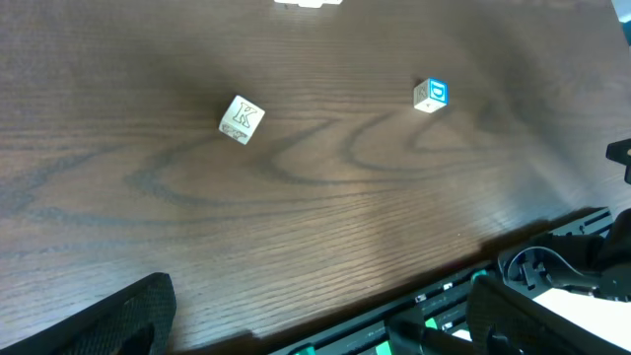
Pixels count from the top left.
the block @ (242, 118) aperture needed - 3.0 cm.
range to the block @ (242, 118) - 29.6 cm.
